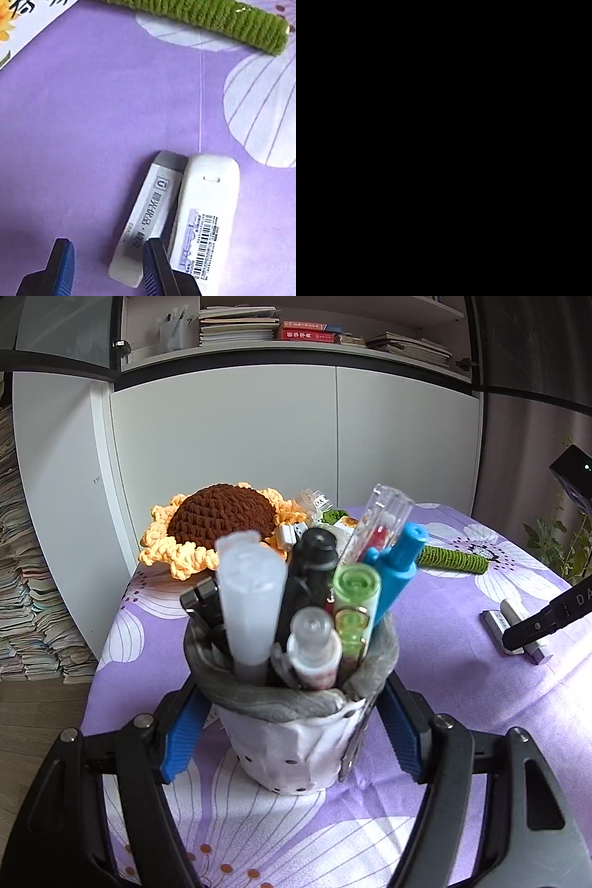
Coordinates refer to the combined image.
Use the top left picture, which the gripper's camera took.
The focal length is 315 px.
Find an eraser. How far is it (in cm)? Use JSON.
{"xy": [147, 221], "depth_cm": 13.6}
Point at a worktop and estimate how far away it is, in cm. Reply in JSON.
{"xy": [291, 251], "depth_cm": 12.3}
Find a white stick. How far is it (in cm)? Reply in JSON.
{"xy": [207, 215], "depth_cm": 12.3}
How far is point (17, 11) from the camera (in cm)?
18.2
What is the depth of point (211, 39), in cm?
16.9
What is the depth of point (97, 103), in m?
0.17
